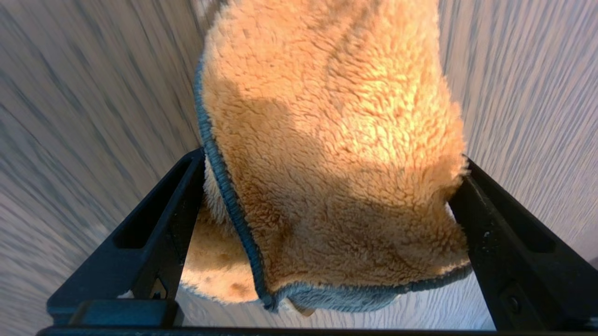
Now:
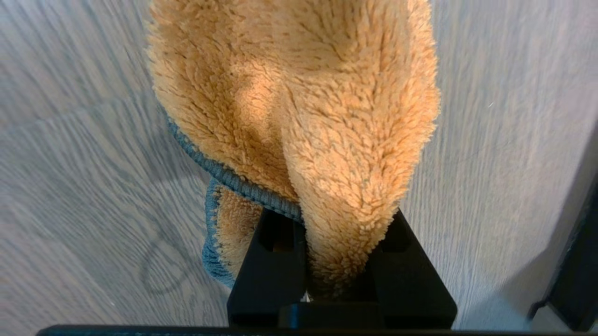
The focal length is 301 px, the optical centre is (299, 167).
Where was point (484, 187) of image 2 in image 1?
[560, 192]
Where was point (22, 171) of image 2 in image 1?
out of view
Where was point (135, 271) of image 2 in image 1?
out of view
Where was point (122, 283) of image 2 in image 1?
out of view
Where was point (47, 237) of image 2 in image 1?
out of view
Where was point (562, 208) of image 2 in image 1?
out of view
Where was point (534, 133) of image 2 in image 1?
out of view
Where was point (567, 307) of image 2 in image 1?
out of view
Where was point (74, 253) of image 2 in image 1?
out of view
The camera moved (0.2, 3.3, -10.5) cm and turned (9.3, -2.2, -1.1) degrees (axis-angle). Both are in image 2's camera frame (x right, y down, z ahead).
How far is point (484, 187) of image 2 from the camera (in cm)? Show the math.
Same point in image 1: (560, 192)
Lens distortion: too large to triangulate
Estimated depth ~ 29.3 cm
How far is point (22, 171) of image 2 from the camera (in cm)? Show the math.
Same point in image 1: out of view, so can't triangulate
Estimated depth ~ 20.4 cm
